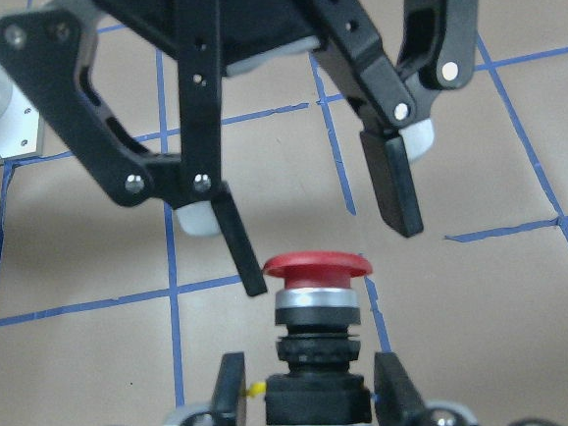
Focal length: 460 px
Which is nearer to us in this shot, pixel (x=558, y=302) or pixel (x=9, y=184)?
pixel (x=558, y=302)
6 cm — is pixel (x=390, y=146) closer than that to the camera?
no
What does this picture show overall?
A black robot gripper is poised above a dark object with a red top and a silvery band, over a tan surface crossed by blue lines.
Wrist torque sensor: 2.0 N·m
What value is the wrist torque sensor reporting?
The wrist torque sensor reads 2.0 N·m.
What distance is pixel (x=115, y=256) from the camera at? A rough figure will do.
60 cm
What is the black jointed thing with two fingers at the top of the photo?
It is a robot gripper.
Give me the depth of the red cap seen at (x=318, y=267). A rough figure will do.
15 cm
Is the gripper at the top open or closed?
It is open.
